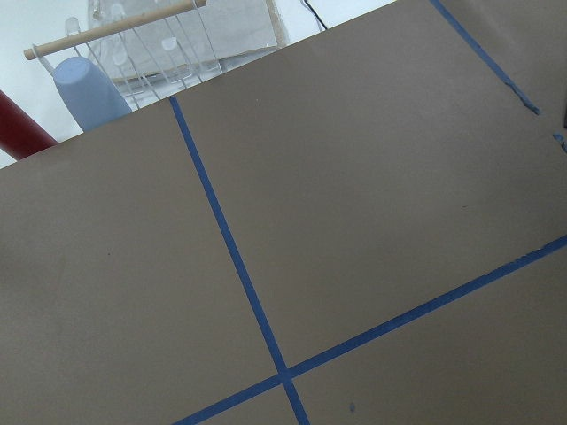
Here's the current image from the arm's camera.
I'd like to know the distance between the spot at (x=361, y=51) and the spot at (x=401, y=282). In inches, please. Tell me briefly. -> Around 12.9 inches, point to point.
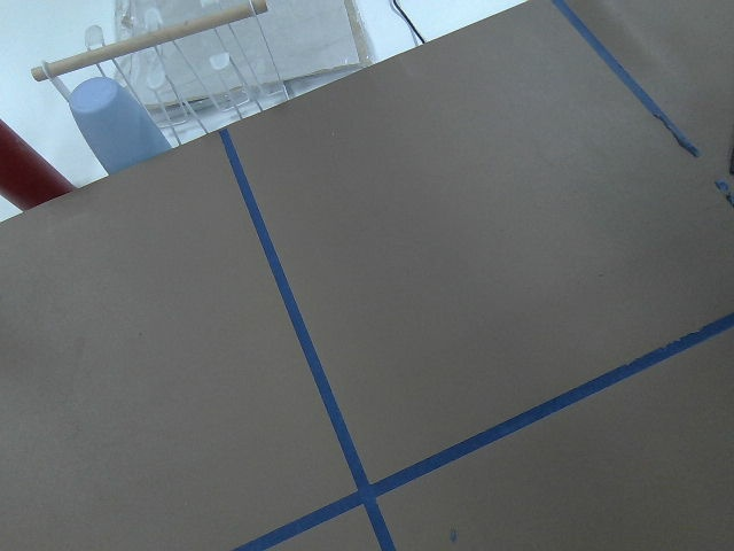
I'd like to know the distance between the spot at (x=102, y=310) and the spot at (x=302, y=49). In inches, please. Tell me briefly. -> Around 17.4 inches, point to point.
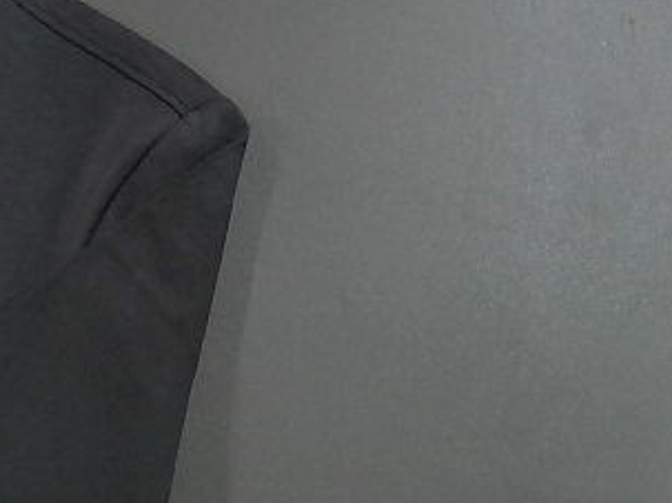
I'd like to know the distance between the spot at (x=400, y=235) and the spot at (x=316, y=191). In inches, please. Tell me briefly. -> Around 1.3 inches, point to point.
